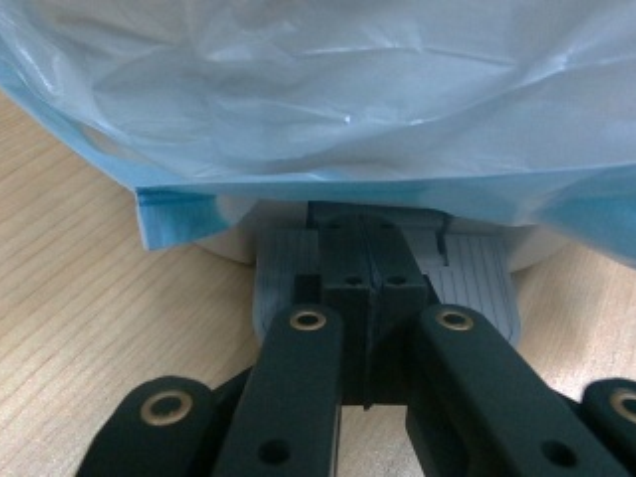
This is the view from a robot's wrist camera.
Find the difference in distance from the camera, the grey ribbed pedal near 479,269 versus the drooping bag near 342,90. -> 27 millimetres
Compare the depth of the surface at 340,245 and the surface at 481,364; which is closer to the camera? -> the surface at 481,364
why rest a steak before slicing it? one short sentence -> Resting lets the juices settle so less runs out when you cut it.
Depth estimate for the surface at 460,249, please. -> 99 millimetres
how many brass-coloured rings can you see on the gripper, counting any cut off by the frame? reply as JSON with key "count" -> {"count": 4}
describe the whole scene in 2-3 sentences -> A black gripper reaches in from the bottom of the view towards a grey ribbed piece that looks like a pedal, at the base of a rounded white object. Translucent plastic with a blue edge hangs over the top of the view. The surface below is light wood grain.
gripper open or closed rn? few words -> Closed, fingertips together
